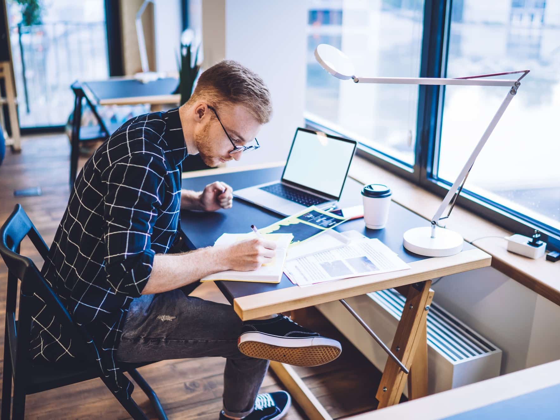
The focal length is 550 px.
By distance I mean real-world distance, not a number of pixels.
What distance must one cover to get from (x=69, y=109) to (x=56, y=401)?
4.49 m

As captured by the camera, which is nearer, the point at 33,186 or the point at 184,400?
the point at 184,400

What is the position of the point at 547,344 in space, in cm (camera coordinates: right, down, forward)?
(83, 42, 168)

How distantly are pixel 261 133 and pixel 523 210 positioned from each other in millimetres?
1541

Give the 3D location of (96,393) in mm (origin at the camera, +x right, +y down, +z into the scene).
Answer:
(-689, 687, 2067)

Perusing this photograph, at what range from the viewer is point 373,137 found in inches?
119

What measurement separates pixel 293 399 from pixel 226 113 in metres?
1.13

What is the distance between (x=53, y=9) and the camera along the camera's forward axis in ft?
18.2

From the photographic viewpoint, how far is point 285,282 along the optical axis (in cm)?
141

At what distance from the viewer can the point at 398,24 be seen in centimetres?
269

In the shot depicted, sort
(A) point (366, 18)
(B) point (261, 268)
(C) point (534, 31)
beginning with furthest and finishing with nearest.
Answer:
1. (A) point (366, 18)
2. (C) point (534, 31)
3. (B) point (261, 268)

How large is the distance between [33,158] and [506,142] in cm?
428

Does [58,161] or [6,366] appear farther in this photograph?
[58,161]

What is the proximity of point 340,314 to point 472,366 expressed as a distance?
2.20 ft

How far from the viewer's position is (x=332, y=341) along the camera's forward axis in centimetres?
145

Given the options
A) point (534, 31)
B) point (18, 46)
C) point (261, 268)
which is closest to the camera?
point (261, 268)

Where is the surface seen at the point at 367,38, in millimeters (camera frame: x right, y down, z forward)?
(490, -959, 3049)

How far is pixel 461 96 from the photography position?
226 centimetres

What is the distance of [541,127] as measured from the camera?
1.90 meters

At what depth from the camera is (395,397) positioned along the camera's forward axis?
171 cm

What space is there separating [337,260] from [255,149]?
1.41 ft

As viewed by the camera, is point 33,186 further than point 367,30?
Yes

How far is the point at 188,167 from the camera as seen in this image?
327cm
